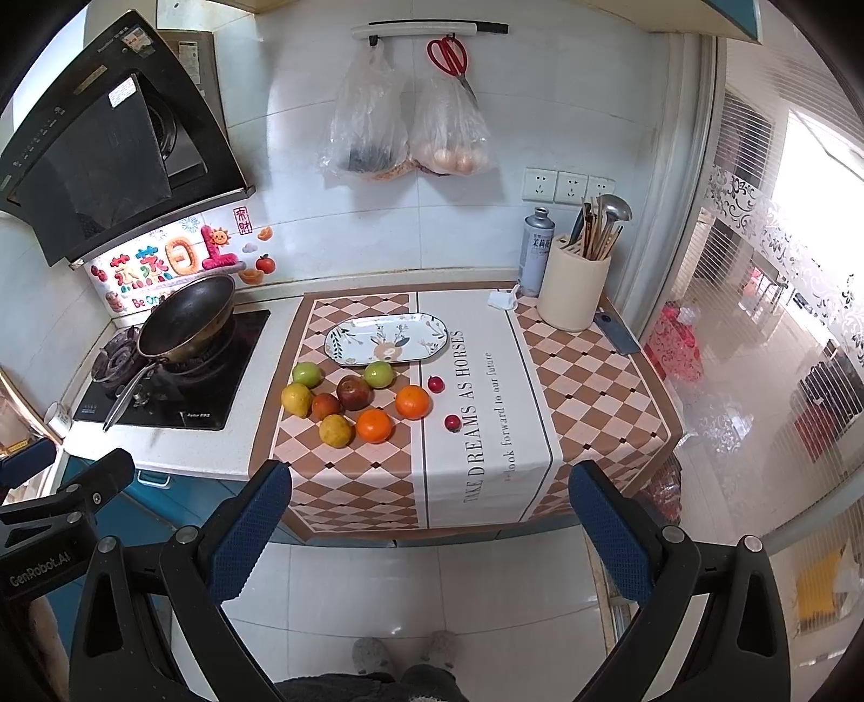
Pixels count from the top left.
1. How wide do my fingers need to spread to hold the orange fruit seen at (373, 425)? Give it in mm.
64
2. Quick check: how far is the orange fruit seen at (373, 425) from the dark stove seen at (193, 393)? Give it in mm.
497
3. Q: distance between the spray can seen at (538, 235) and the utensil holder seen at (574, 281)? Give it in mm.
163
